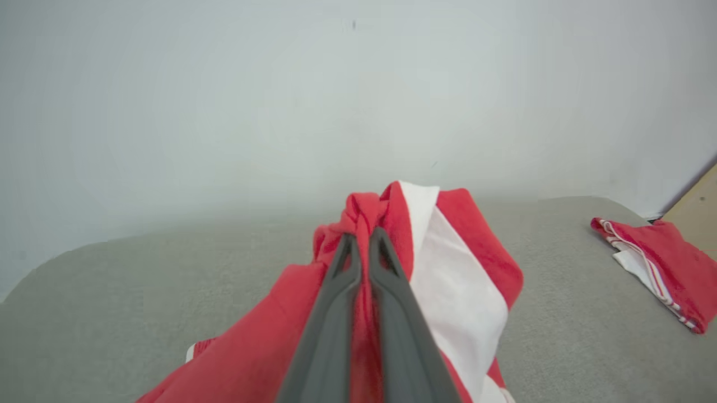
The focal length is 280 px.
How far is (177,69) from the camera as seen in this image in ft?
1.227

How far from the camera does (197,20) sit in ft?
1.143

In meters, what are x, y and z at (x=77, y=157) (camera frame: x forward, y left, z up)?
(0.404, 0.426, 0.058)

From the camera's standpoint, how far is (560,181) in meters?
0.782

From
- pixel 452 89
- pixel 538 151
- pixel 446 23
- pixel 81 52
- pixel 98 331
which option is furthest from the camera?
pixel 538 151

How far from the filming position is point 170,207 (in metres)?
0.497

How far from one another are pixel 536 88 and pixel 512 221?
11.72 inches

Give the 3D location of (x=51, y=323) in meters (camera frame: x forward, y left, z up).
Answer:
(0.252, 0.299, -0.125)

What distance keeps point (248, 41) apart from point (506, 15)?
1.358 feet

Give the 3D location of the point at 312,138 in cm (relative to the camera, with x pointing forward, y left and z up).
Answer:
(49.1, 8.1, 9.9)

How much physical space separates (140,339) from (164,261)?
10.0cm

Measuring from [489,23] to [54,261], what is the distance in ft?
2.327

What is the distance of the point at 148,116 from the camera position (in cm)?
39.8

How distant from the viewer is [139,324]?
0.258m

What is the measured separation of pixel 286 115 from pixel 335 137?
0.308 ft

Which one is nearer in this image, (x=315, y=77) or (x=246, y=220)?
(x=315, y=77)

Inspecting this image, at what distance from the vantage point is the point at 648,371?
274 millimetres

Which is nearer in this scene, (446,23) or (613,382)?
(613,382)

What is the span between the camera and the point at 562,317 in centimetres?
31.4

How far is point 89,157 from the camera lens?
1.340 ft

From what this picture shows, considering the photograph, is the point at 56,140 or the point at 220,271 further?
the point at 56,140

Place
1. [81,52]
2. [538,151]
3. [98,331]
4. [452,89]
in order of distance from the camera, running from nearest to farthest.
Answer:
1. [98,331]
2. [81,52]
3. [452,89]
4. [538,151]

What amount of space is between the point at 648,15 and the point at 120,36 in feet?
3.023
